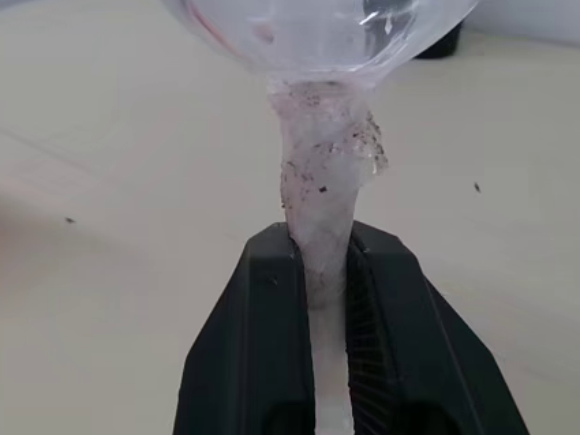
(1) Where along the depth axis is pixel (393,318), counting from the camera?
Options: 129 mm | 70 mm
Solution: 70 mm
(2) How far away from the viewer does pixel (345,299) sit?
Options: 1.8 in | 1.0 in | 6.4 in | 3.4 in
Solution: 3.4 in
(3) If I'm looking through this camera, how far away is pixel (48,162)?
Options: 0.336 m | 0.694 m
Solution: 0.336 m
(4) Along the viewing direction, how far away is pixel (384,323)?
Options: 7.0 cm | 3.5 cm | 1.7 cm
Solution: 7.0 cm
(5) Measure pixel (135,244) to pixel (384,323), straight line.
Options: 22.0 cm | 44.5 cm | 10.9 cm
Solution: 22.0 cm
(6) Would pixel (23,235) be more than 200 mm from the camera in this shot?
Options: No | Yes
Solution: Yes
